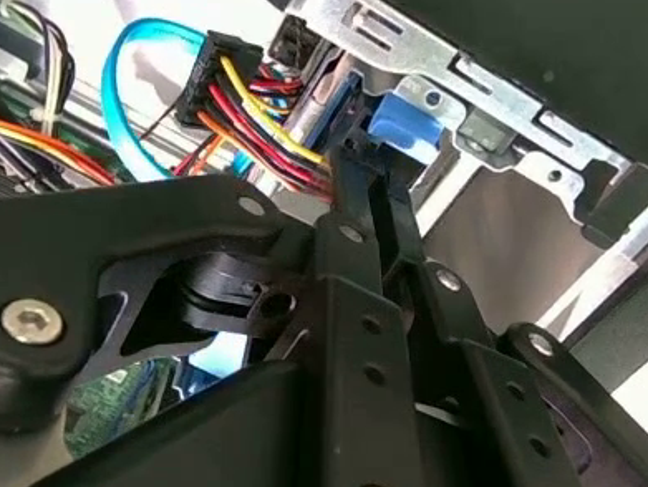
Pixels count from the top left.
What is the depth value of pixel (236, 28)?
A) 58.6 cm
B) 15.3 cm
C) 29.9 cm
C)
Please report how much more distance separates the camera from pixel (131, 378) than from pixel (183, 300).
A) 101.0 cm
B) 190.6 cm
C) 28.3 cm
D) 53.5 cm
C)
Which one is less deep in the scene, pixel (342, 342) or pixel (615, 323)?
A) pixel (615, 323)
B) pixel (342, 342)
B)
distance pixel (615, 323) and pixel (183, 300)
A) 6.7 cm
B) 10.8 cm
B)
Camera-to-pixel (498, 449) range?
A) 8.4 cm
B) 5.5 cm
A)
